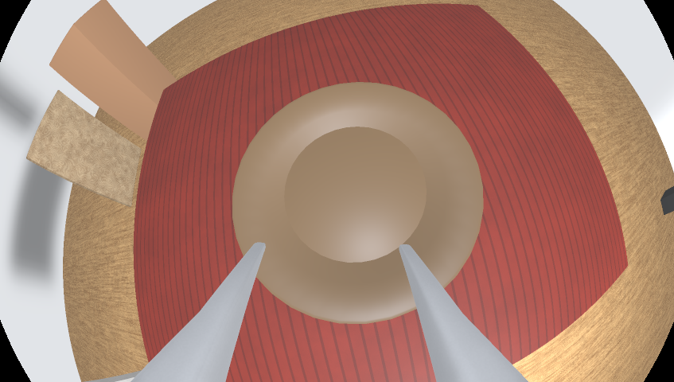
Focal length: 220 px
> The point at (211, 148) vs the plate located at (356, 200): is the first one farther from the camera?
Yes
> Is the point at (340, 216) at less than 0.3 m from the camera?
Yes
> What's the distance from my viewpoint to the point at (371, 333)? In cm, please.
The depth is 17 cm.
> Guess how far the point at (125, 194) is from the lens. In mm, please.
It's about 1245 mm away.
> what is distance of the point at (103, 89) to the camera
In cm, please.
Around 75 cm.
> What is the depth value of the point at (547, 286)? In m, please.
Looks like 0.15 m.
